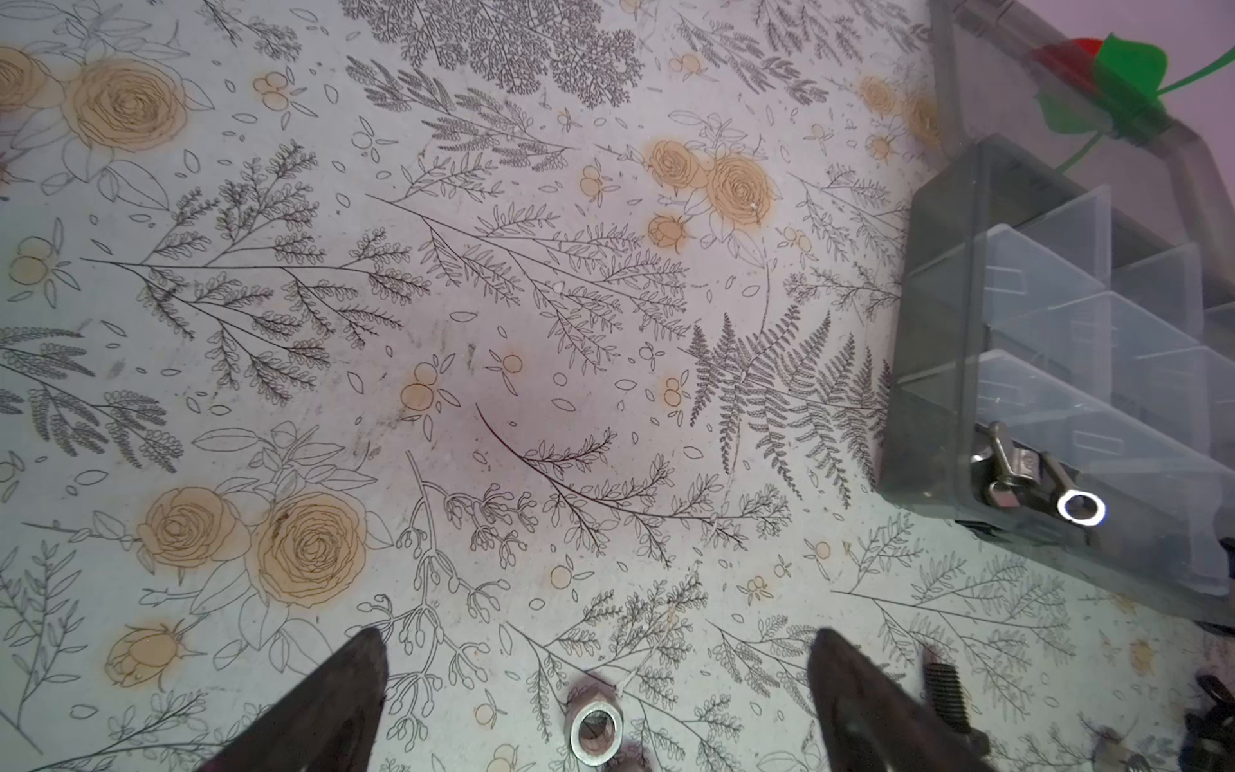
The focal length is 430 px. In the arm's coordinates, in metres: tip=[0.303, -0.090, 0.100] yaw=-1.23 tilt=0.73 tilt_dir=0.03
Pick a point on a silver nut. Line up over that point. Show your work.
Silver nut: at (592, 731)
Going straight down, the gripper lands at: (536, 585)
Gap right in the image: about 0.024 m
Gap up in the image: about -0.054 m
Image right, in the arm's axes = (cos(yaw), sin(yaw)) = (cos(-1.23), sin(-1.23)) = (0.334, -0.942)
Image up, in the arm's axes = (-sin(yaw), cos(yaw)) = (0.942, 0.334)
Move = gap right * image right + gap up * image up = 0.024 * (0.334, -0.942) + (-0.054) * (0.942, 0.334) = (-0.043, -0.041) m
Target = tip + move = (0.303, -0.090) + (-0.043, -0.041) = (0.260, -0.131) m
Length of the move = sqrt((-0.043)^2 + (-0.041)^2) = 0.059 m
Lined up to begin with (within 0.02 m)? 0.059 >= 0.02, so no
